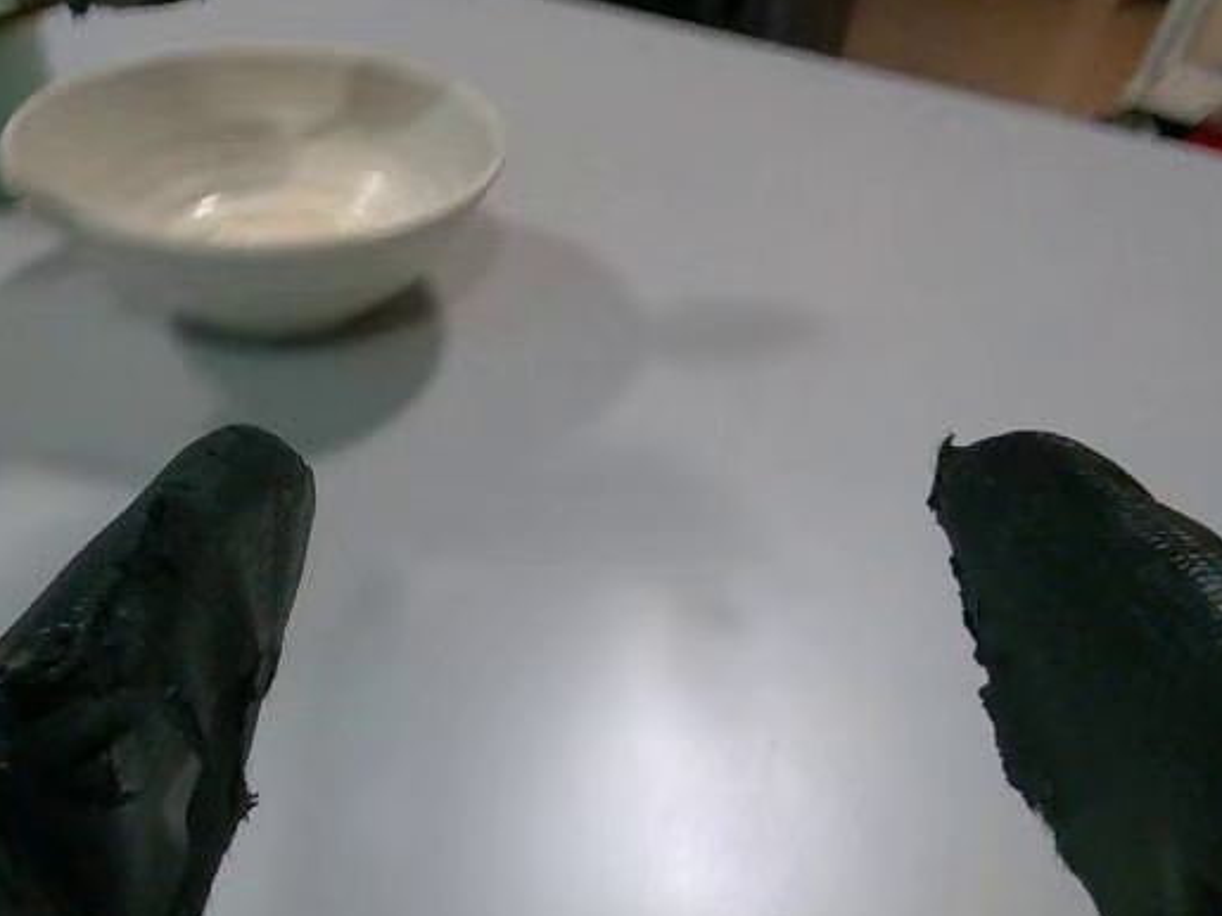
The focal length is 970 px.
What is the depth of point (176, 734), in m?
0.067
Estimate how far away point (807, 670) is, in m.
0.237
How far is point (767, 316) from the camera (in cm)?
36.2
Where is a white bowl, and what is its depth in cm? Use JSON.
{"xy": [259, 191], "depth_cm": 36.2}
